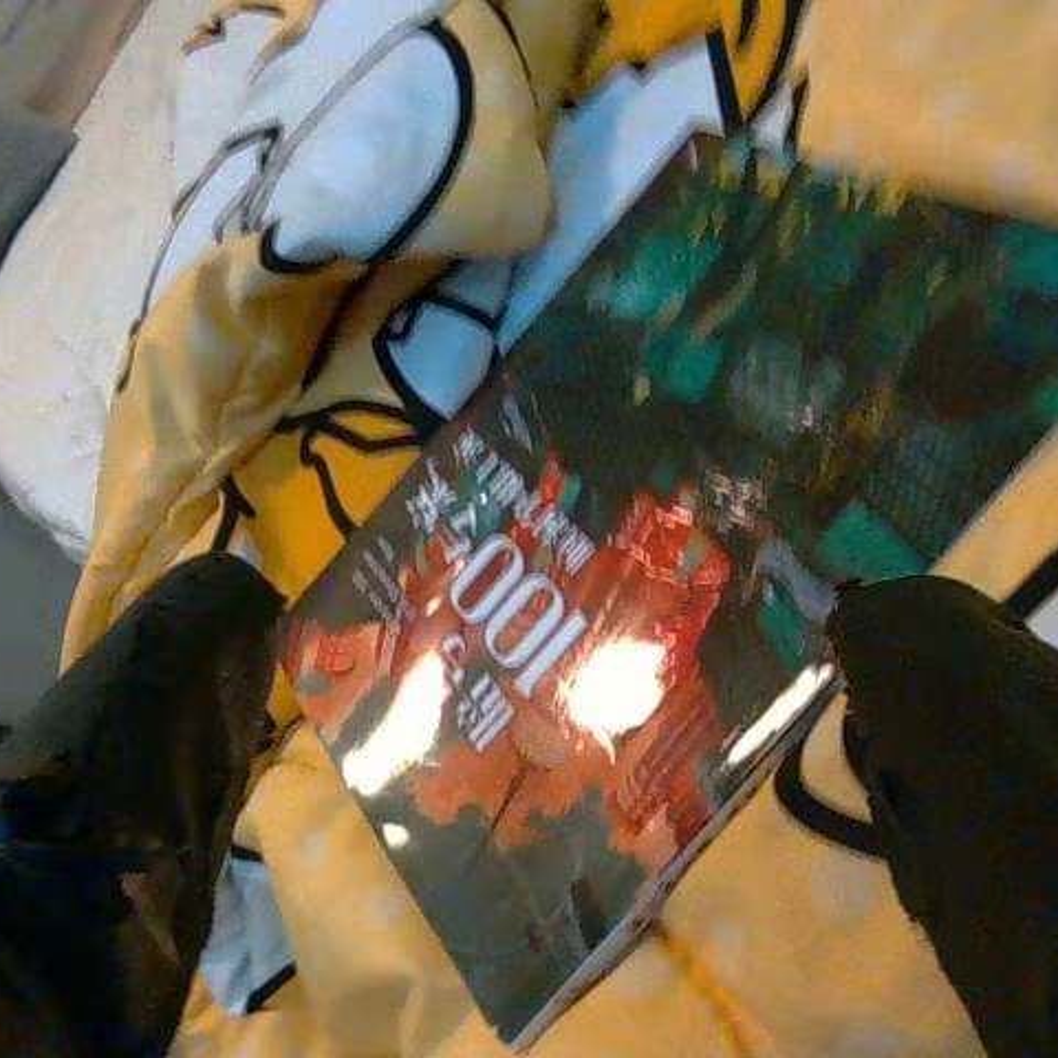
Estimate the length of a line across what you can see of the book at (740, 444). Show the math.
Physical span ≈ 19.1 cm
Edges: (391, 858), (944, 203)
Apparent span = sqrt((944 - 391)^2 + (858 - 203)^2) = 857 px
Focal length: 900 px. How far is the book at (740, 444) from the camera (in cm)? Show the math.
Distance from the camera = focal length * physical span / apparent span = 900 * 19.1 / 857 = 20.1 cm
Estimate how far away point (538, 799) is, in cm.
19.5
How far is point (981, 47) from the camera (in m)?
0.192
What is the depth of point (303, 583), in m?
0.281
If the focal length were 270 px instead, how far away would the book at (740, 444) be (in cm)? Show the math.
Distance from the camera = focal length * physical span / apparent span = 270 * 19.1 / 857 = 6.0 cm
